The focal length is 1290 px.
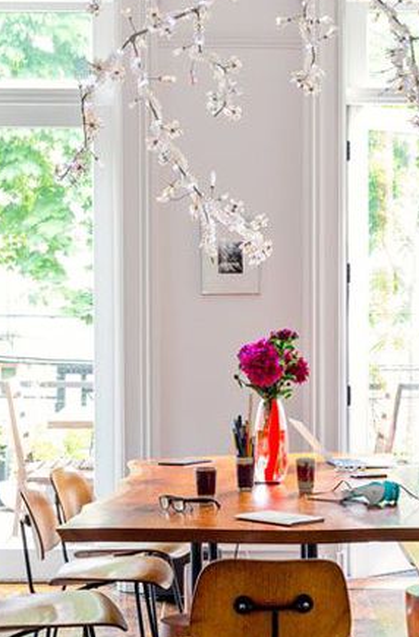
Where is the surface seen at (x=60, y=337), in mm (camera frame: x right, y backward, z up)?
(-728, -6321, -94)

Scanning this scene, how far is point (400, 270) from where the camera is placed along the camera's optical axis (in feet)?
20.4

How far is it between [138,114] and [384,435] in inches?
76.0

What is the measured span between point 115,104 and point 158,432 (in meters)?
1.56

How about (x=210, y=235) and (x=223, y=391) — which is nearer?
(x=210, y=235)

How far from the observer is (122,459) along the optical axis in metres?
6.04

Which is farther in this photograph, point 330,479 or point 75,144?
point 75,144

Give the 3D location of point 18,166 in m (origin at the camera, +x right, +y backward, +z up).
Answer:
(-0.93, -6.33, 0.74)

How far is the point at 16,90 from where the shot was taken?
6.26 metres

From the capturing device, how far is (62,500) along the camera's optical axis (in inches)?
181

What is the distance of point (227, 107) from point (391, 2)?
85.6 inches

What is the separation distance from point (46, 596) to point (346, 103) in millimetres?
3129

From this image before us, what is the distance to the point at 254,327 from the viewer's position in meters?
6.07

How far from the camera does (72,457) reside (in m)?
6.30

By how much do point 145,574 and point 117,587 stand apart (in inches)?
75.0

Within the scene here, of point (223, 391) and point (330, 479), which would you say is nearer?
point (330, 479)

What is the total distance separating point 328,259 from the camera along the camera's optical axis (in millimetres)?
6022

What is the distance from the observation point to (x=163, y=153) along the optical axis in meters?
4.41

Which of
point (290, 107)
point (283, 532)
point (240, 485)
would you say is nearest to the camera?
point (283, 532)

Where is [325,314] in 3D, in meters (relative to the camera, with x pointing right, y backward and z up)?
(0.55, -6.02, 0.02)

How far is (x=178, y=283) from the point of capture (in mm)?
6065

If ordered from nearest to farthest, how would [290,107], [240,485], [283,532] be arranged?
[283,532] < [240,485] < [290,107]

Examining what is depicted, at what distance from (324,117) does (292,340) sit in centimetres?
206
